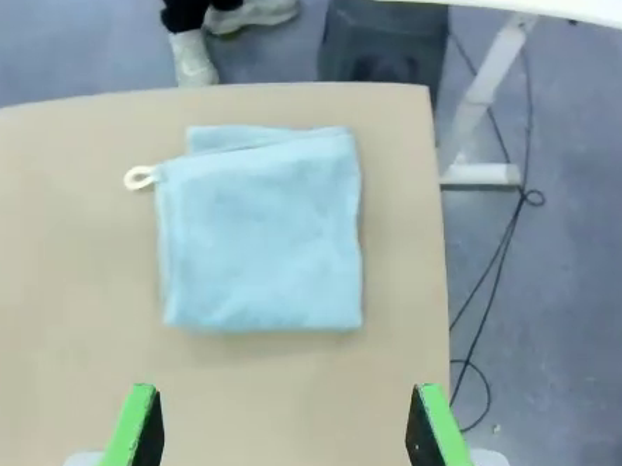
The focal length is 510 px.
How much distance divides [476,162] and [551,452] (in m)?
0.859

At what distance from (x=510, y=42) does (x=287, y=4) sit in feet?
3.103

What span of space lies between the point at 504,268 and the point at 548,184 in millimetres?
308

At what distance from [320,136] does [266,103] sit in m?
0.084

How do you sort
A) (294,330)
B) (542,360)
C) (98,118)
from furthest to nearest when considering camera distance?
(542,360) → (98,118) → (294,330)

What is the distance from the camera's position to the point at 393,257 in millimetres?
450

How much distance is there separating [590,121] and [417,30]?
80.5cm

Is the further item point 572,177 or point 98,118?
point 572,177

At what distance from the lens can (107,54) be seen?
5.053 ft

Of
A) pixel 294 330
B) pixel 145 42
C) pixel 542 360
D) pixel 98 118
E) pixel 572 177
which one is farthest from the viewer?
pixel 145 42

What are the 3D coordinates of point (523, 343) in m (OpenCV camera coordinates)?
(0.589, 0.293, 1.300)

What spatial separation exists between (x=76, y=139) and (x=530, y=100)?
142.0cm

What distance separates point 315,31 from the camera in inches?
61.08

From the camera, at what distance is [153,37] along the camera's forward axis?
1.553 metres

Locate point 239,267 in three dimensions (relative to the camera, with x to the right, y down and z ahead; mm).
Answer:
(-60, 29, 423)

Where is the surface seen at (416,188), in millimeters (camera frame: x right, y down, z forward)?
(98, -42, 468)

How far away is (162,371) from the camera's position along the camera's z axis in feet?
1.392

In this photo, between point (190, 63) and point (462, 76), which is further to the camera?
point (462, 76)

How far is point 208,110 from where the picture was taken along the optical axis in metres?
0.490

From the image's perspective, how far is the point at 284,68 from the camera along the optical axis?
4.970ft

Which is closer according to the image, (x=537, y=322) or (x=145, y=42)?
(x=537, y=322)

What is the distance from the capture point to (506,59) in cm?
81.8

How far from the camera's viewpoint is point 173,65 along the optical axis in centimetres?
151.9
